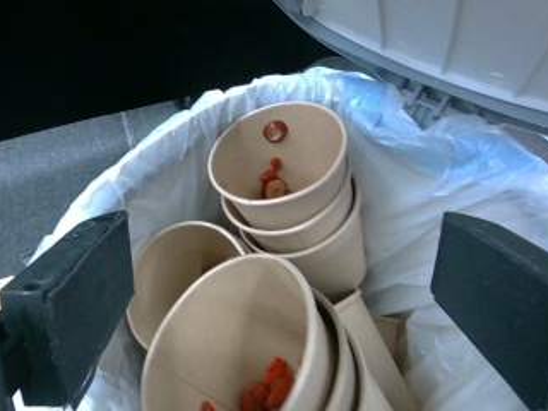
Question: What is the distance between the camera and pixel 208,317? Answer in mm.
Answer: Roughly 158 mm.

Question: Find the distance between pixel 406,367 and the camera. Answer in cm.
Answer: 25.1 cm from the camera.

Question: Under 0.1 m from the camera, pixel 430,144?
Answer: no

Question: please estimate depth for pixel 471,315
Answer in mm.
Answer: That's 87 mm.

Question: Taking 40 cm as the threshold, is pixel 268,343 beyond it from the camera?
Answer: no

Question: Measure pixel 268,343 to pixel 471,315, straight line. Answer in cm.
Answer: Approximately 9.7 cm.

